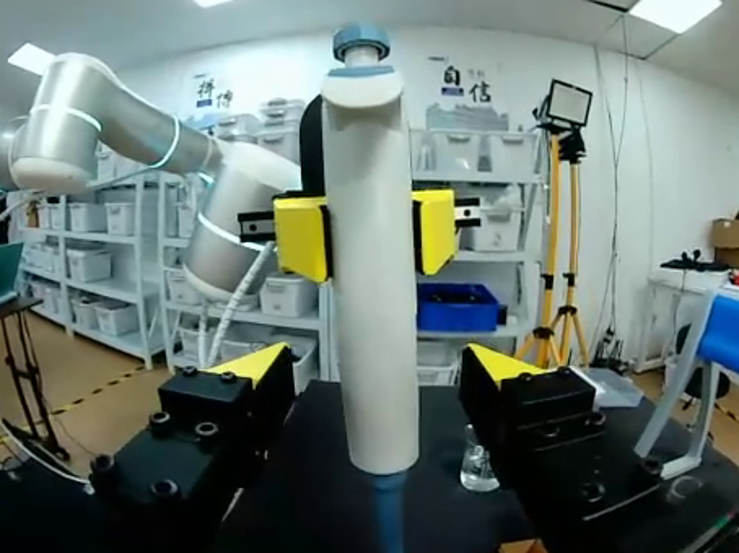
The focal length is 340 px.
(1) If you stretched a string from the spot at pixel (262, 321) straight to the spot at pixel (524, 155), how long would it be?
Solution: about 5.7 feet
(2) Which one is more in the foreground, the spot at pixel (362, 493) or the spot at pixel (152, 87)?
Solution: the spot at pixel (362, 493)
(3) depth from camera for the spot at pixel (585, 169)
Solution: about 6.8 feet
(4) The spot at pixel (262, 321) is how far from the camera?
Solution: about 6.4 feet
